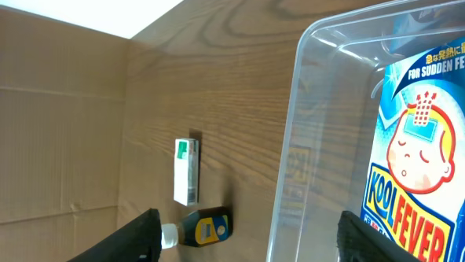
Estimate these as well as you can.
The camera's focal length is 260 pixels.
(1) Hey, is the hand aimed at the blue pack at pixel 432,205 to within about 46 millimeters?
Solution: nope
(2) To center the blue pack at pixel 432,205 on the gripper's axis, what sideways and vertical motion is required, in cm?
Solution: right 10.2 centimeters; down 2.2 centimeters
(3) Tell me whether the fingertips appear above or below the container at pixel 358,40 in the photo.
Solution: below
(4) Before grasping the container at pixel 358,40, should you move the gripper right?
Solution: yep
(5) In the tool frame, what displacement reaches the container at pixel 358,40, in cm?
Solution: right 7.8 centimeters; up 5.8 centimeters; forward 12.3 centimeters
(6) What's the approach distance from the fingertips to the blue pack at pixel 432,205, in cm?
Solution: 4.1 centimeters
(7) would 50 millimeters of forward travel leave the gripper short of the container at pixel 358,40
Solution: yep
